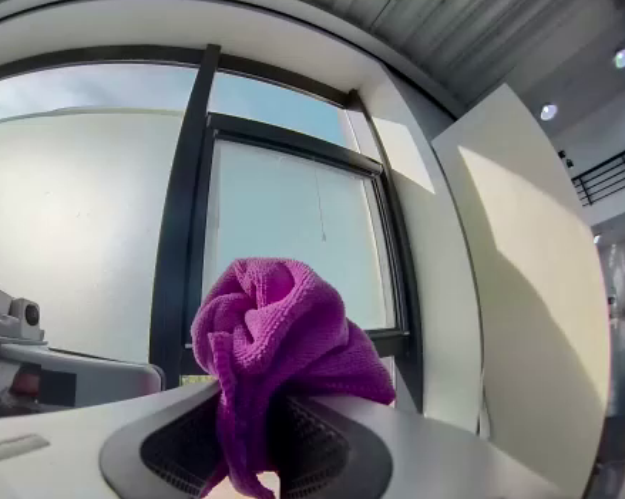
Question: Give me the range from the camera to pixel [252, 415]. (Unit: centimeters) Return JSON.
Answer: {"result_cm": 7.0}

Question: Compute the depth of pixel [370, 299] in camera coordinates. (Unit: centimeters) Return JSON.
Answer: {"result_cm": 91.1}

Question: Is pixel [76, 131] more remote from the camera than pixel [319, 347]? Return JSON.
Answer: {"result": true}

Question: the camera and pixel [369, 191] more than 200 centimeters apart? Return JSON.
Answer: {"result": false}

